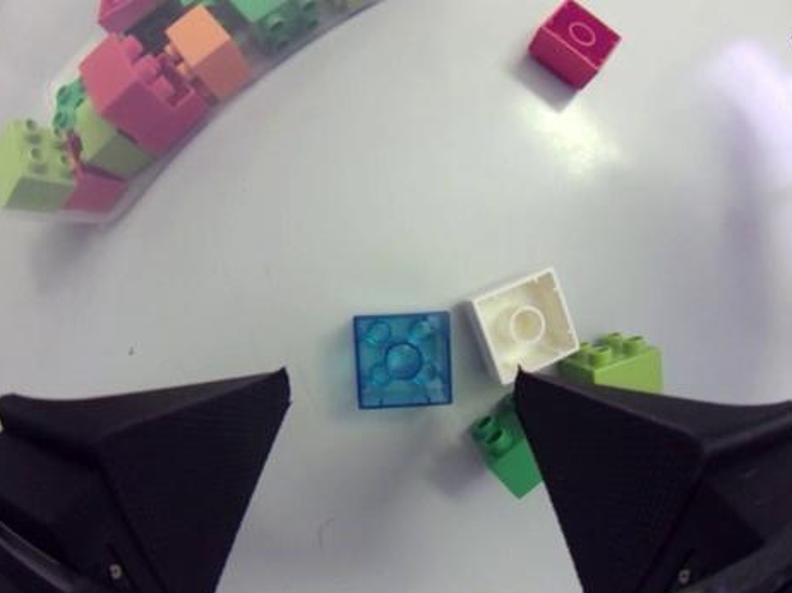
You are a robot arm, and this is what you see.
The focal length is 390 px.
Query: Hauling the translucent blue square brick at pixel column 403, row 341 over to the lime green brick at pixel column 616, row 362, which side of the translucent blue square brick at pixel column 403, row 341 is the trailing side, left or right?
Result: Left
Query: Would a block dropped immediately to the image-left of the lime green brick at pixel column 616, row 362 crowd the space between the lime green brick at pixel column 616, row 362 and the translucent blue square brick at pixel column 403, row 341?
Result: Yes
